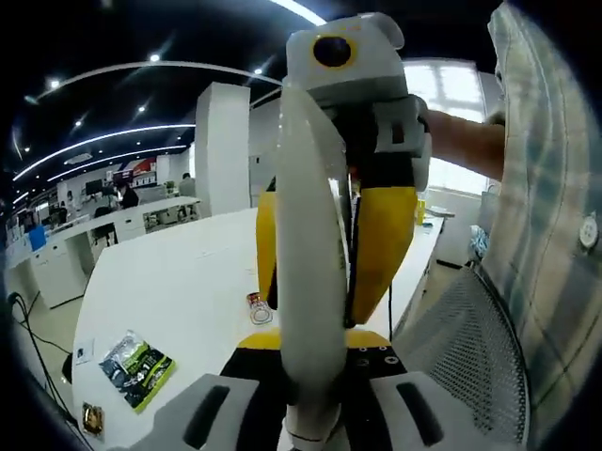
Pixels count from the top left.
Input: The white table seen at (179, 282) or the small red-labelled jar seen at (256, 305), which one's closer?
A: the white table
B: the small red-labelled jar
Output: B: the small red-labelled jar
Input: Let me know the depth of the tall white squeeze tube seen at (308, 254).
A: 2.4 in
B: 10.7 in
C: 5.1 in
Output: A: 2.4 in
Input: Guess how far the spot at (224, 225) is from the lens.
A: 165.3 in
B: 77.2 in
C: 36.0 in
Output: C: 36.0 in
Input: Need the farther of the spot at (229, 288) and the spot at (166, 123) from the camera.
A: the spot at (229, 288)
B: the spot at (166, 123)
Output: B: the spot at (166, 123)
